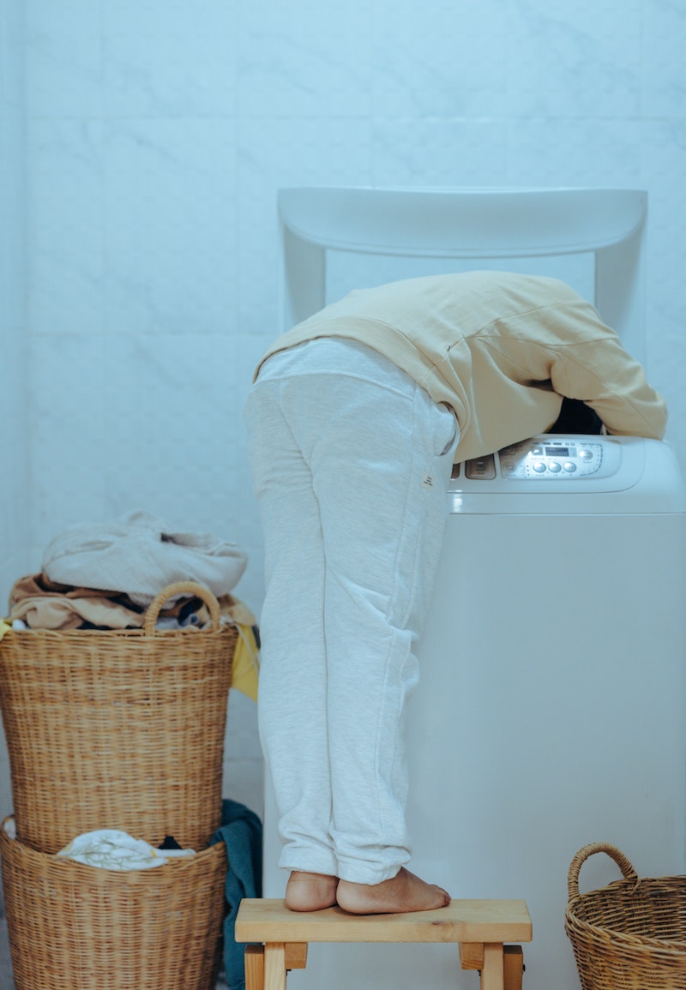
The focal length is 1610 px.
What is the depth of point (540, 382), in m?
2.187
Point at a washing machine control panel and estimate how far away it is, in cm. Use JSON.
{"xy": [547, 459], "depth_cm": 215.8}
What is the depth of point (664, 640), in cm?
212.6
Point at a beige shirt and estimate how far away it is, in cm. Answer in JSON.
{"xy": [496, 355], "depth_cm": 204.7}
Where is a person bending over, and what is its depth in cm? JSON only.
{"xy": [387, 529], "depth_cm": 184.2}
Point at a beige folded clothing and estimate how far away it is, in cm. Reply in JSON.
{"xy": [141, 557], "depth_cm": 226.3}
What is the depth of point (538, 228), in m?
2.541
